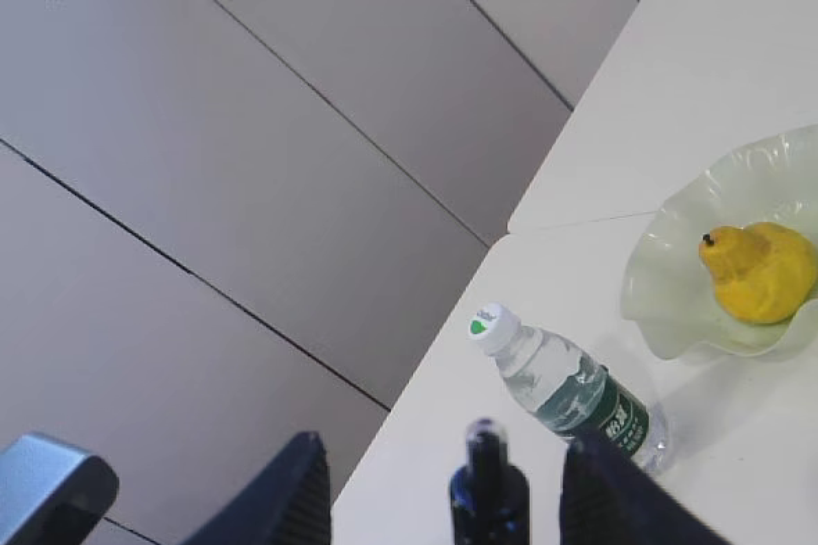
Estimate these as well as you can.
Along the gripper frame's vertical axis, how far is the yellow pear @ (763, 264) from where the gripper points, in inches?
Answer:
3.9 inches down.
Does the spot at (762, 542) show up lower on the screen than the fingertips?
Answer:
Yes.
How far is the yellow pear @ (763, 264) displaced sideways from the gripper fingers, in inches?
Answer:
9.1 inches to the right.
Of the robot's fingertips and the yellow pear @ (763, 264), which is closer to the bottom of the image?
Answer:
The robot's fingertips.
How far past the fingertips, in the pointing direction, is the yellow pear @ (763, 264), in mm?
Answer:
341 millimeters forward.
